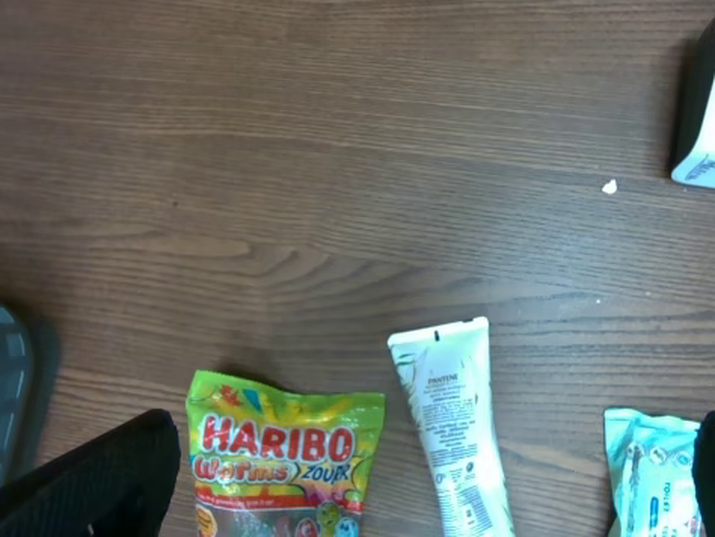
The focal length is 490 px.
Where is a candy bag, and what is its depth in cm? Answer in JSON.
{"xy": [281, 445], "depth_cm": 34.8}
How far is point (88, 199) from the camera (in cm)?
40.9
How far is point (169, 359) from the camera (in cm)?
39.3
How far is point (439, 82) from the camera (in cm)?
39.9
